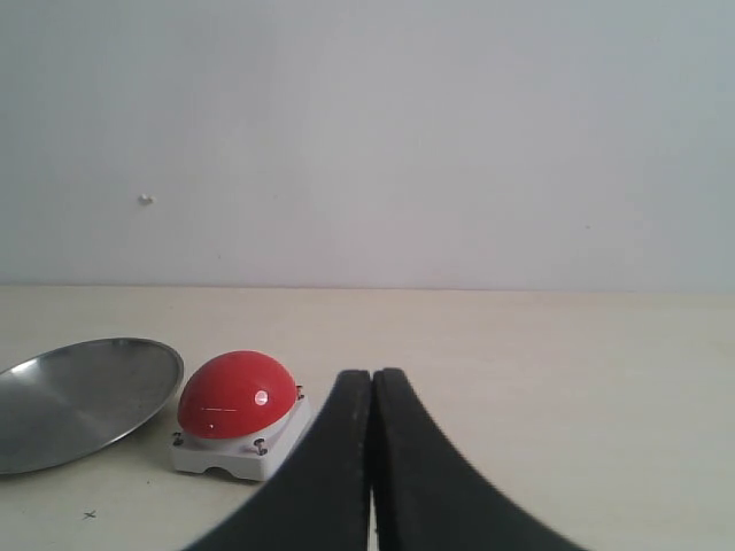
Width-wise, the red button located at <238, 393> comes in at 3.4 inches.
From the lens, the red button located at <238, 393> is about 16.6 inches away.
